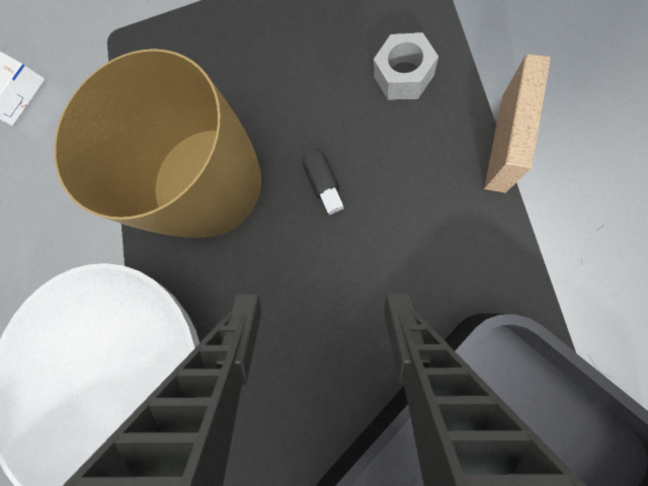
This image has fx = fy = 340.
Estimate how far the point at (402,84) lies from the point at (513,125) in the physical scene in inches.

3.2 in

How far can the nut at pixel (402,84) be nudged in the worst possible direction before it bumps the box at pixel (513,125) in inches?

2.0 in

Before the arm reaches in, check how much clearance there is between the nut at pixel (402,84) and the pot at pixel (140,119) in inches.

4.1 in

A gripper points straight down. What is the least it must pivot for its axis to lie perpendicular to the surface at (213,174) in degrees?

90 degrees

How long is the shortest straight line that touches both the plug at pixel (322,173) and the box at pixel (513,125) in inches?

3.8 in

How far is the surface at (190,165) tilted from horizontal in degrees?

0 degrees

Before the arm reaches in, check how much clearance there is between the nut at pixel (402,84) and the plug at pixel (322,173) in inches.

2.5 in

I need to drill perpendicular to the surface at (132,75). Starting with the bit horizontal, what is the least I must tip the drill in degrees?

1 degree

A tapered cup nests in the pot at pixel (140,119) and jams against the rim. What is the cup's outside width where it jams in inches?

3.8 in

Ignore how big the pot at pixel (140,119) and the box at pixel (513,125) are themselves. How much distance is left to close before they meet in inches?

6.0 in

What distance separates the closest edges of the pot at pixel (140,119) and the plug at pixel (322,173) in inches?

1.2 in

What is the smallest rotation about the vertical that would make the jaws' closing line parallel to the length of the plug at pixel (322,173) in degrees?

68 degrees

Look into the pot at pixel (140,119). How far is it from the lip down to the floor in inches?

3.1 in

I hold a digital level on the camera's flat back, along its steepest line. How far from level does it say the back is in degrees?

14 degrees

